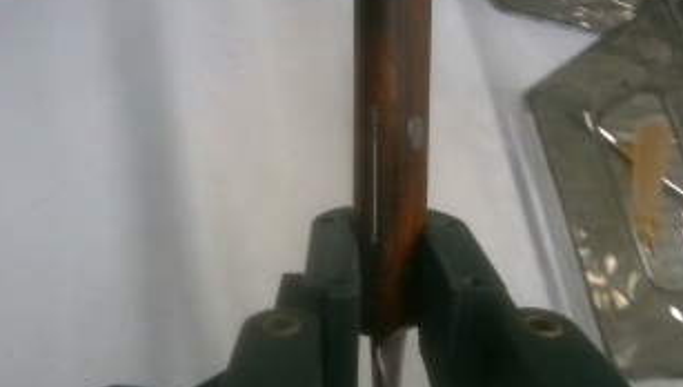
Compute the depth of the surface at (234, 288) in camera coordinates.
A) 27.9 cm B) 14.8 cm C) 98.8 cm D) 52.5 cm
B
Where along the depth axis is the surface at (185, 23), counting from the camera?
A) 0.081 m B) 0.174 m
B
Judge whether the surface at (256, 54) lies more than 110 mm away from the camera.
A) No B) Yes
B
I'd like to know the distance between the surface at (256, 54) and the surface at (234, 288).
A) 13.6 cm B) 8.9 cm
B
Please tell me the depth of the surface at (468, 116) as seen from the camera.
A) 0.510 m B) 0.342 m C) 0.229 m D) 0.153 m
C
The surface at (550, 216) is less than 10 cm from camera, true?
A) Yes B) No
B
